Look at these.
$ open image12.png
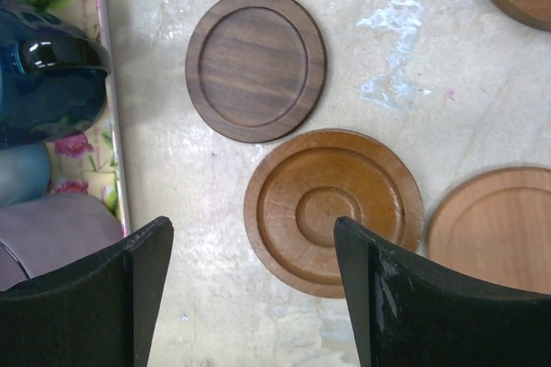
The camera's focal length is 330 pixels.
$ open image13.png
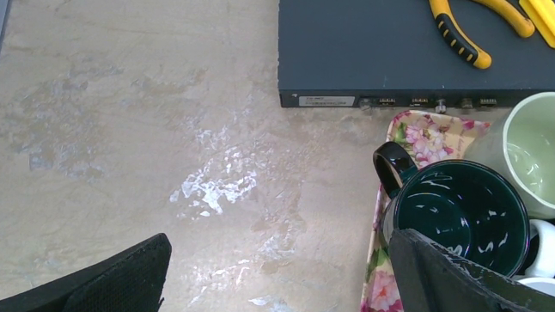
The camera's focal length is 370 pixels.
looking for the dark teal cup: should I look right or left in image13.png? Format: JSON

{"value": "right"}

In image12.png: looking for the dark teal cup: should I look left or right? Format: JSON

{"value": "left"}

